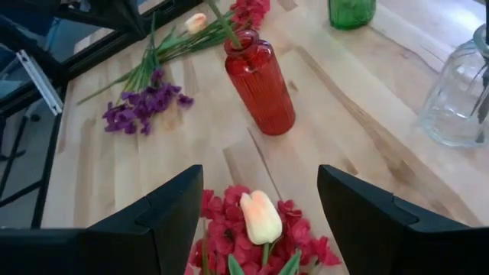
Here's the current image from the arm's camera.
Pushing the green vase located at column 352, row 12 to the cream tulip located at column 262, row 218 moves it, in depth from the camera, closer
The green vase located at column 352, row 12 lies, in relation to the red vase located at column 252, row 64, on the right side of it in the image.
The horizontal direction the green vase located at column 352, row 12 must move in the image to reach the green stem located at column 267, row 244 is left.
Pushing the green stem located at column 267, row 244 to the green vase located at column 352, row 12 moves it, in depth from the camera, farther
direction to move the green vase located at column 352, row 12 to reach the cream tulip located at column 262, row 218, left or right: left
